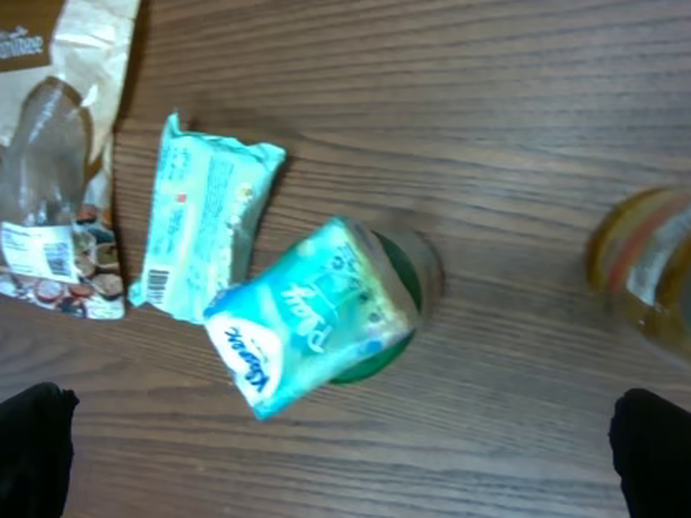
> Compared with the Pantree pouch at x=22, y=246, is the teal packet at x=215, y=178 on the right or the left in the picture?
right
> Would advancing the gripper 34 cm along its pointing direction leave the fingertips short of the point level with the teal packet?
no
